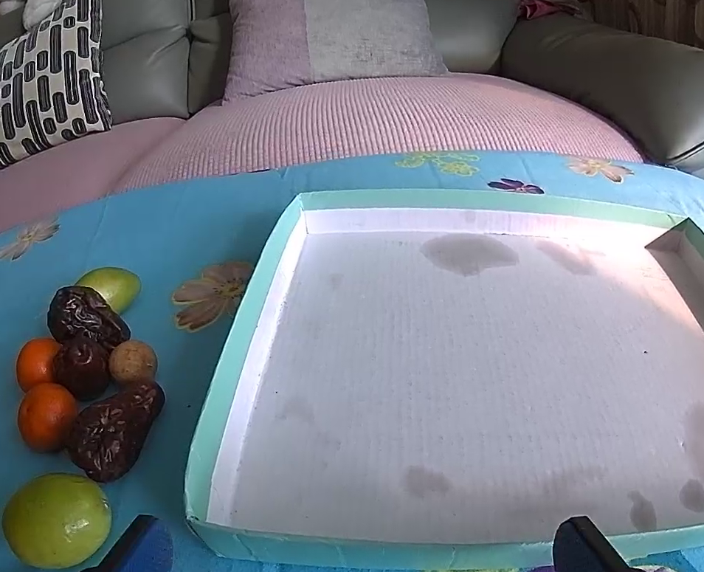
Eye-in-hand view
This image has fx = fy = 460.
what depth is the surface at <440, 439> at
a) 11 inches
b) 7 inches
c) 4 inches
b) 7 inches
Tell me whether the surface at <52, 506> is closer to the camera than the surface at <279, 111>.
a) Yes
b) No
a) Yes
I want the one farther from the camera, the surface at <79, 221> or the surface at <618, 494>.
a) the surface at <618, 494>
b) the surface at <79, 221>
b) the surface at <79, 221>
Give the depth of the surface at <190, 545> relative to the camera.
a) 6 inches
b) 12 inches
a) 6 inches
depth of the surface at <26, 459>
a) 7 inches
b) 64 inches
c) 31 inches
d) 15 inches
a) 7 inches
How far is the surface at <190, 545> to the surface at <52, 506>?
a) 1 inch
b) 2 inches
b) 2 inches
